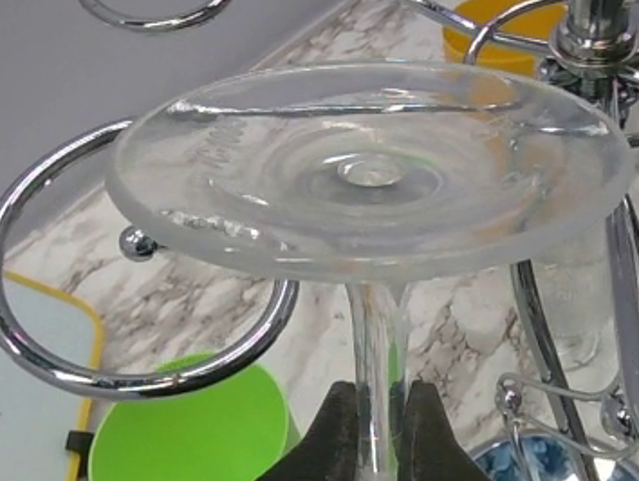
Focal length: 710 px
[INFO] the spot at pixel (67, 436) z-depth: 46.5 cm
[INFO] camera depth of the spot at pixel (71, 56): 65.1 cm
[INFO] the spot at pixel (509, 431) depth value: 41.7 cm
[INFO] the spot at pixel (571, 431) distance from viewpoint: 25.6 cm
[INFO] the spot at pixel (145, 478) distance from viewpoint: 31.3 cm
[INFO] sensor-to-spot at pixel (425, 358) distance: 48.8 cm
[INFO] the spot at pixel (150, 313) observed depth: 57.3 cm
